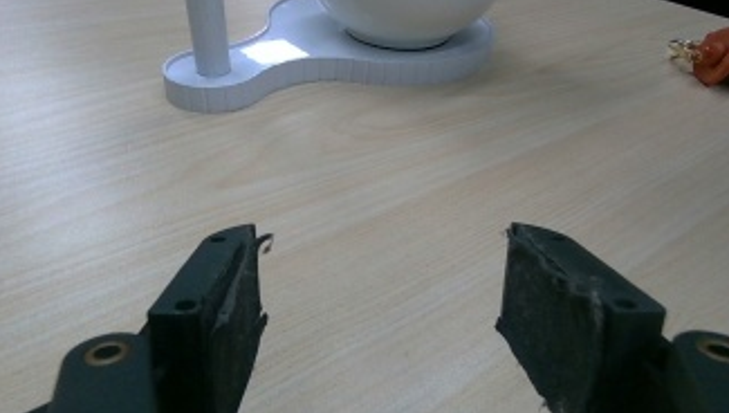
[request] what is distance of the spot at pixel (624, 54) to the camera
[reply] 0.385 m
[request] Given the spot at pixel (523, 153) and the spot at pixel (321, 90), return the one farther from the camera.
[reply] The spot at pixel (321, 90)
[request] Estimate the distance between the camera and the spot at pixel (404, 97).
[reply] 0.300 m
